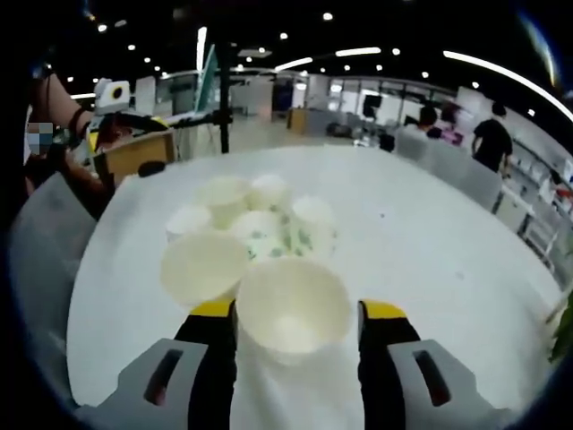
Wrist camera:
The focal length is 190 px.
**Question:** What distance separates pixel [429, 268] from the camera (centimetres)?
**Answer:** 24.1 cm

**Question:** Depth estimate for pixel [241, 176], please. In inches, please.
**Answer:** 18.0 in

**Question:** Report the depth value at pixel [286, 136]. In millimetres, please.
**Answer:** 4496 mm

